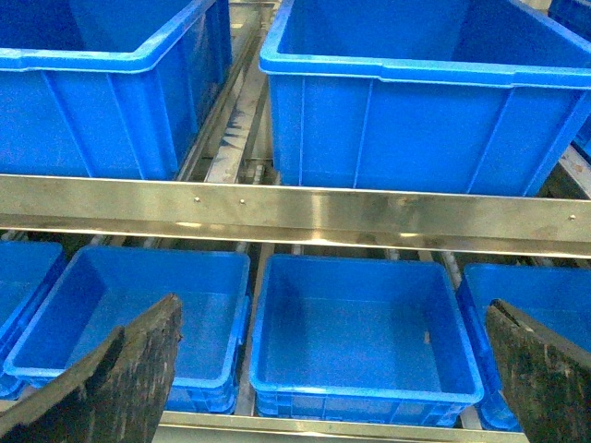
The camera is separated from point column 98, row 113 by 400 millimeters.
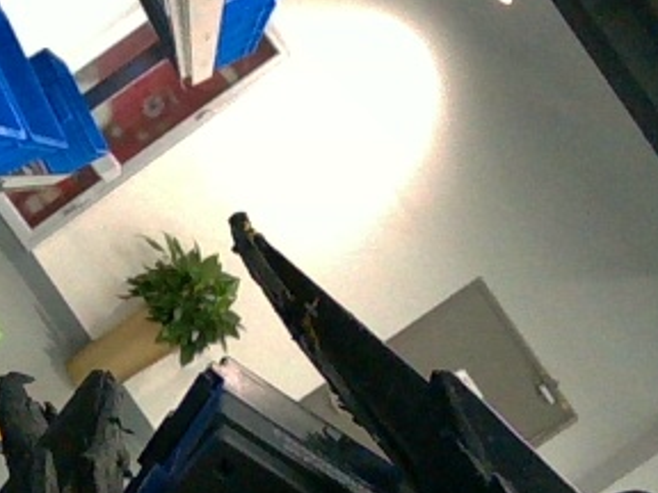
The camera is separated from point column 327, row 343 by 98 millimeters.
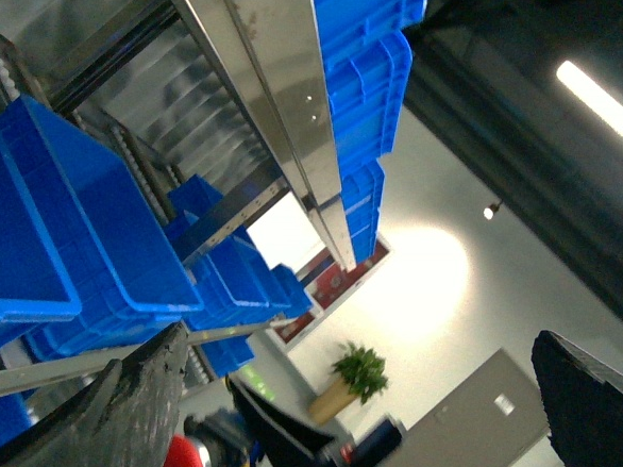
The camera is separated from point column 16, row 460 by 60 millimeters.
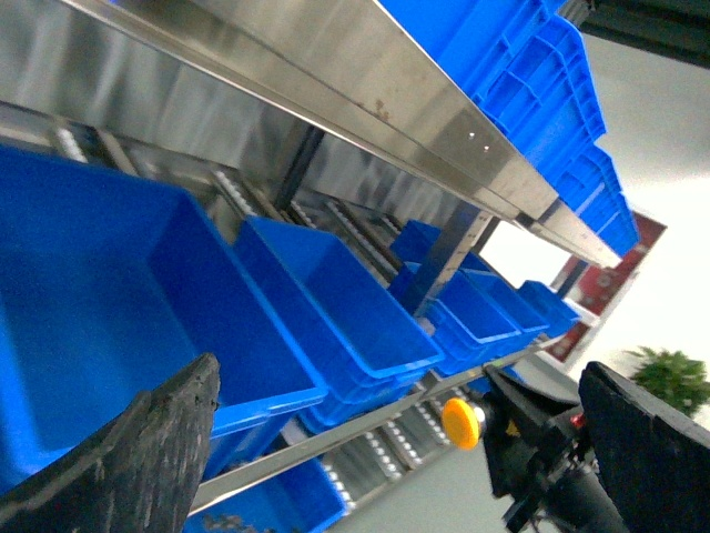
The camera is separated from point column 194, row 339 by 727 millimeters.
